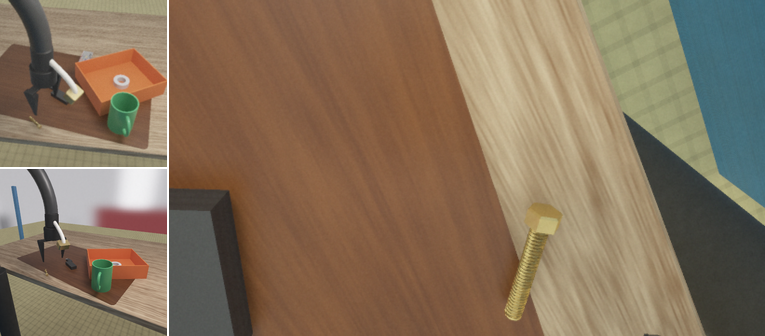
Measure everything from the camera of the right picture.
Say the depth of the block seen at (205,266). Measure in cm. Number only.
16.5
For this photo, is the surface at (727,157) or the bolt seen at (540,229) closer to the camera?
bolt seen at (540,229)
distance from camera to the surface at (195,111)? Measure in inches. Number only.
6.2
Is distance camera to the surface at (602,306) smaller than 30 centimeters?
Yes
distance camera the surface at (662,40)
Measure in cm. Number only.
91.6
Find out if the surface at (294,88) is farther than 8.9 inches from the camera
No
